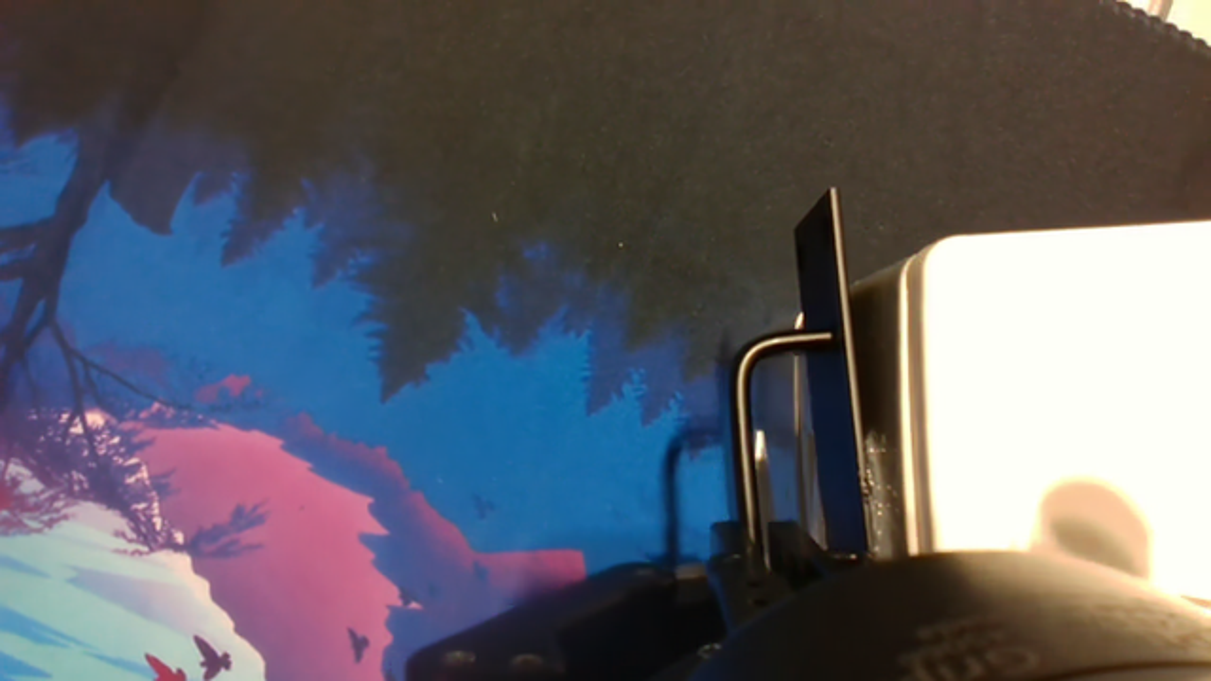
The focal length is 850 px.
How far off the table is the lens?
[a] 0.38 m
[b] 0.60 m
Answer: [a] 0.38 m
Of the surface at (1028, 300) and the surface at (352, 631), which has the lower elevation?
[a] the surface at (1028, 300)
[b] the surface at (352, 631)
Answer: [b] the surface at (352, 631)
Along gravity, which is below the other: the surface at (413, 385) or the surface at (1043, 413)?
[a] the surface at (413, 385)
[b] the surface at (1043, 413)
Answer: [a] the surface at (413, 385)
